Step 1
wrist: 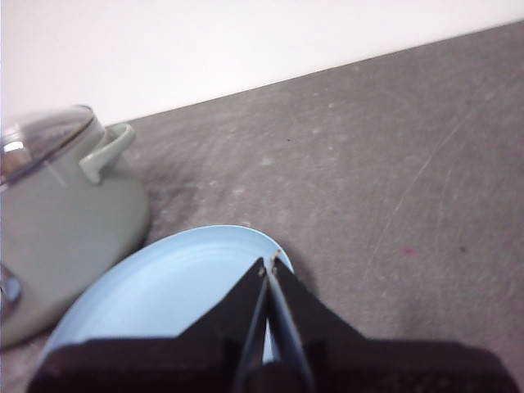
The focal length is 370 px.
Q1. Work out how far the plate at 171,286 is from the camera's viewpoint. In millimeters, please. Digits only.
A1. 327

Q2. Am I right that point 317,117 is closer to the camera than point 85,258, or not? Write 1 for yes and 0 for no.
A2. 0

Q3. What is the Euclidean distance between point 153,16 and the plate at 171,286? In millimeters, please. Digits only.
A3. 581

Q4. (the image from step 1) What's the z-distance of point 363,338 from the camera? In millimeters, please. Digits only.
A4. 78

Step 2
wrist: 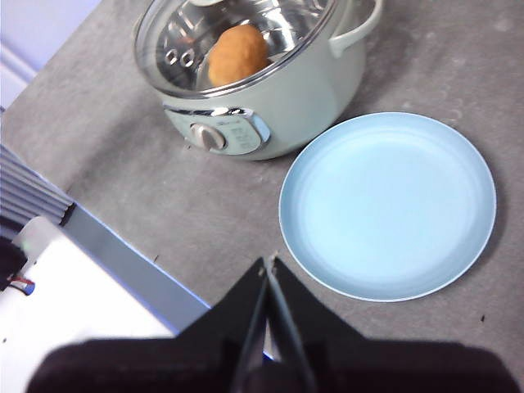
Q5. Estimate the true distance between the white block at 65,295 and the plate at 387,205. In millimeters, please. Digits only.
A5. 413

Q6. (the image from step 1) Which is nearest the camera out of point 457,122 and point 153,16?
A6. point 457,122

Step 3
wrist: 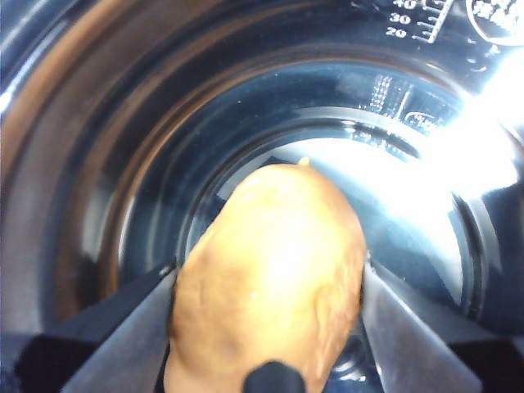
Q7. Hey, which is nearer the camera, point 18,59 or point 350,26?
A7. point 18,59

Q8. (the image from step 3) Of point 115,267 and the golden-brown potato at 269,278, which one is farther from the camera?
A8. point 115,267

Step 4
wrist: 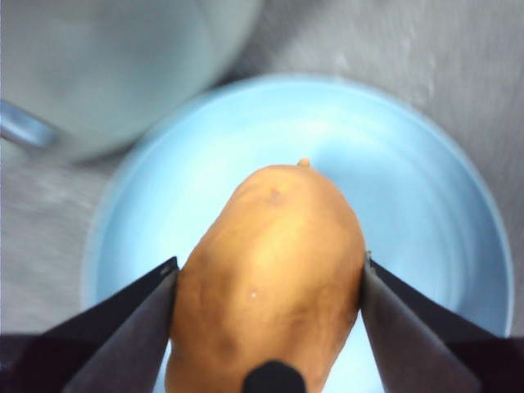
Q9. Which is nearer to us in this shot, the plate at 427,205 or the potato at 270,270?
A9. potato

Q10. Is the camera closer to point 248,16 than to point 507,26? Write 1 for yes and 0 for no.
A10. 1

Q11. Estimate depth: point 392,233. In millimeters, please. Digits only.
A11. 199

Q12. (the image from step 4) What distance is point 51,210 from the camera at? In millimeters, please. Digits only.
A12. 220

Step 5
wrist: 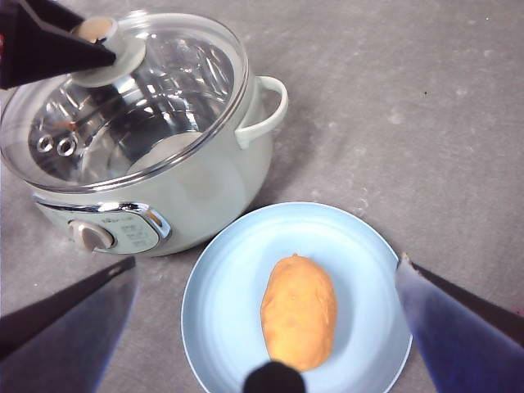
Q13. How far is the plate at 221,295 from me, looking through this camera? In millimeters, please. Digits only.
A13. 356

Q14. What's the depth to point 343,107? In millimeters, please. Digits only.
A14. 475

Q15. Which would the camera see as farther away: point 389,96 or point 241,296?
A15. point 389,96

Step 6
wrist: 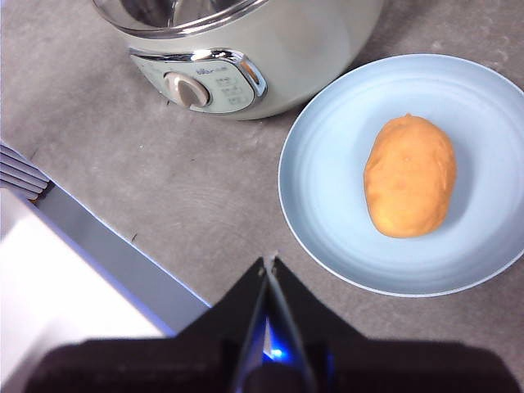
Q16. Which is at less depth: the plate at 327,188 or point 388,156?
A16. point 388,156

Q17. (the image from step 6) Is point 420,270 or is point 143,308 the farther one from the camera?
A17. point 143,308

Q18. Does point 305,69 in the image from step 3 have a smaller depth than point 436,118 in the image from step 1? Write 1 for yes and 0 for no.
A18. 1

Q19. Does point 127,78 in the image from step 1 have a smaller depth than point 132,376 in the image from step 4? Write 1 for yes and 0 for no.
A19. 0

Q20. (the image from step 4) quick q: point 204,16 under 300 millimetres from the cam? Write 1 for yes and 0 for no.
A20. 1

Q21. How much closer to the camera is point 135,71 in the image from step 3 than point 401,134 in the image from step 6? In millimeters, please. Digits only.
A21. 130

